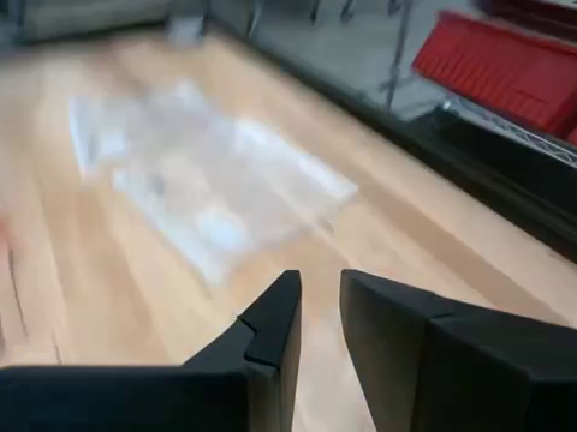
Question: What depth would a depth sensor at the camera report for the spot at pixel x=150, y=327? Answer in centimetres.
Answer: Roughly 23.0 centimeters from the viewpoint.

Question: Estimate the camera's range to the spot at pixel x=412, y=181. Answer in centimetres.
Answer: Approximately 34.8 centimeters.

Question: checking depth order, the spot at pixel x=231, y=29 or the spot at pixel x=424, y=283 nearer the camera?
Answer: The nearer one is the spot at pixel x=424, y=283.

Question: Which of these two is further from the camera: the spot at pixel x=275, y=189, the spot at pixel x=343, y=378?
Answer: My answer is the spot at pixel x=275, y=189.

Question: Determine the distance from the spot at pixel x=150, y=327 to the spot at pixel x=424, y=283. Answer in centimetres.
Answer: approx 17.8 centimeters

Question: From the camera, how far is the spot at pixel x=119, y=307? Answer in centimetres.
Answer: 23.9 centimeters.

